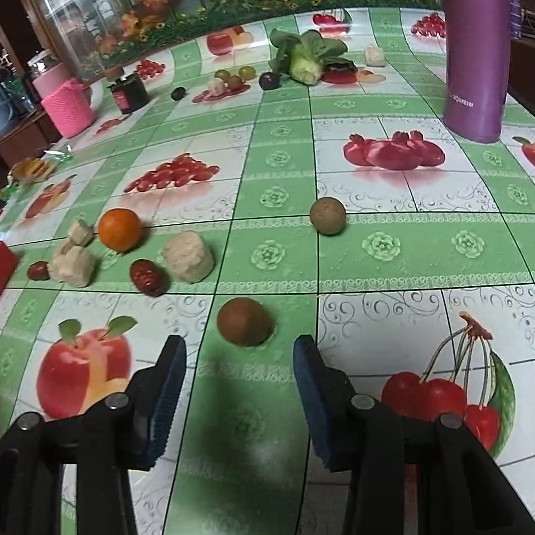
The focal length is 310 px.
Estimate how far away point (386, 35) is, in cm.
37.6
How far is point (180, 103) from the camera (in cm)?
41.0
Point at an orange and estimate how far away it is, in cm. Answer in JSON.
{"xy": [120, 225], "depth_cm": 20.2}
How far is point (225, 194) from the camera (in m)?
0.229
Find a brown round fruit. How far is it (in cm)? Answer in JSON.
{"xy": [242, 320], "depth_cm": 13.4}
